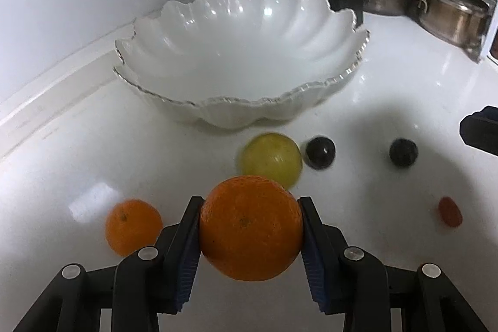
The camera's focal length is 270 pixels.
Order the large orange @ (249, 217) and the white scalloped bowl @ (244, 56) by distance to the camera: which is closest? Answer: It looks like the large orange is nearer.
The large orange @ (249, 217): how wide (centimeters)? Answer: About 3.8 centimeters across.
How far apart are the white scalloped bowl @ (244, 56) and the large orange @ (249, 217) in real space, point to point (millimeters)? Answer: Straight line: 281 millimeters.
